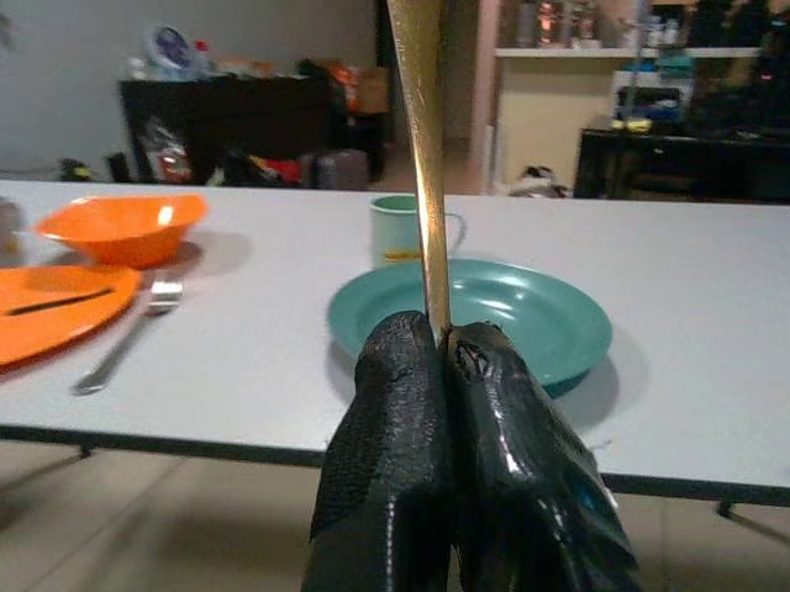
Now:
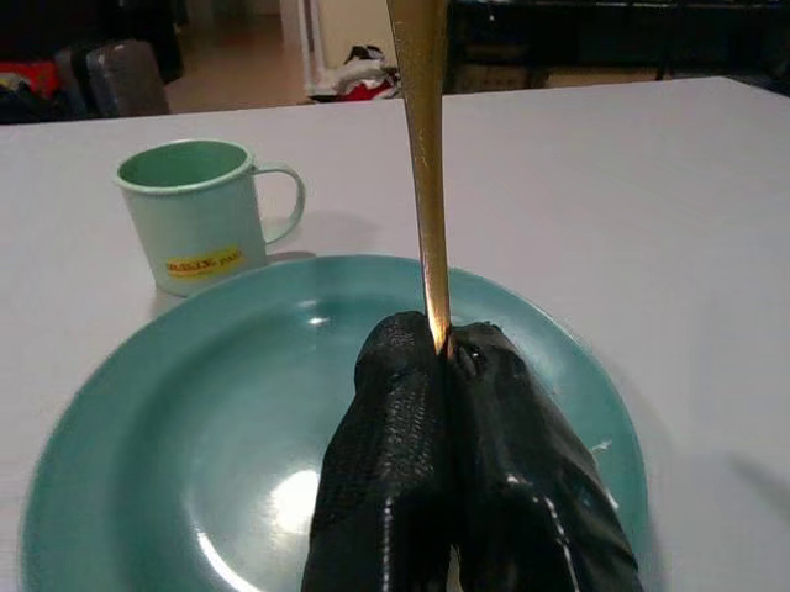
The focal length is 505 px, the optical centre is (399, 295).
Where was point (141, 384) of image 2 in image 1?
[367, 293]
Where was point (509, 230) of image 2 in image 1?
[599, 276]
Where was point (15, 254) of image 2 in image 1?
[297, 247]
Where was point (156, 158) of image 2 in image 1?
[386, 200]
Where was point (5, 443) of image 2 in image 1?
[299, 312]
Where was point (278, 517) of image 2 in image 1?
hidden
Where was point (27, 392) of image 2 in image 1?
[307, 297]
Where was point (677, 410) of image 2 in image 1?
[672, 369]
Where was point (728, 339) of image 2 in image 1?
[733, 348]
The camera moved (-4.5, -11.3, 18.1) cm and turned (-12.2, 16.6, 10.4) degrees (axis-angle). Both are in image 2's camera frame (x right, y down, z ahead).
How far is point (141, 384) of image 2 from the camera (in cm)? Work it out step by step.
Same point in image 1: (367, 293)
Lens distortion: small
Without the rotation = (367, 293) rotated by (12.2, -16.6, -10.4) degrees = (200, 200)
Disparity in y = 200 - 384 = -184 px
Pixels from centre = 200 - 295 = -95 px
Depth = (focal length × move down - pixels from centre × move ahead) / disparity = (505 × (-11.3) - (-95) × 18.1) / (-184) = (-5706.5 - (-1719.5)) / (-184) = -3987 / (-184) = 21.7 cm
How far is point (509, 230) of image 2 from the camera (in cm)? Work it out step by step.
Same point in image 1: (599, 276)
Lens distortion: small
Without the rotation = (599, 276) rotated by (12.2, -16.6, -10.4) degrees = (432, 148)
Disparity in y = 148 - 230 = -82 px
Pixels from centre = 148 - 295 = -147 px
Depth = (focal length × move down - pixels from centre × move ahead) / disparity = (505 × (-11.3) - (-147) × 18.1) / (-82) = (-5706.5 - (-2660.7)) / (-82) = -3045.8 / (-82) = 37.1 cm
